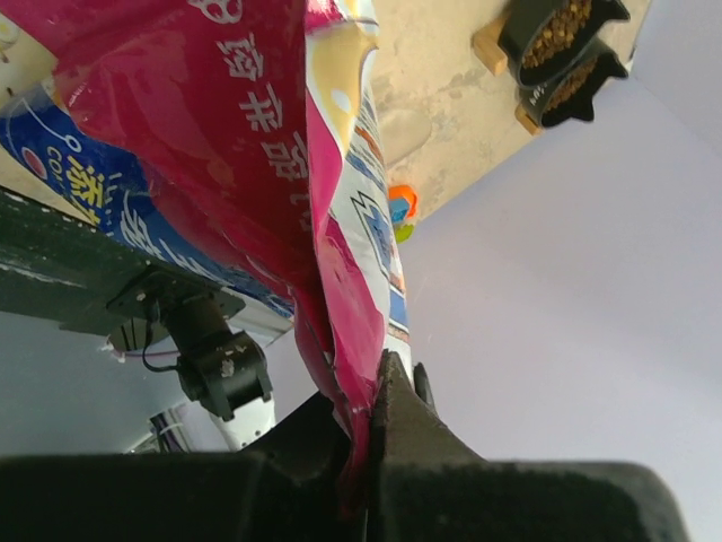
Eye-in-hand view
### What's the camera's distance to point (344, 366) (cm)? Leave out the unit.
9.3

### Quick one: depth of point (390, 132) (cm)? Leave out the unit.
56.5

### Depth reading at point (81, 335) (cm)? Leave out the unit.
54.7

### Please tell me the depth of point (169, 410) as seen from the camera. (Unit: cm) Leave out the unit.
87.9

### How far from point (29, 519) is point (344, 366) (cm)? Leave out the unit.
6.3

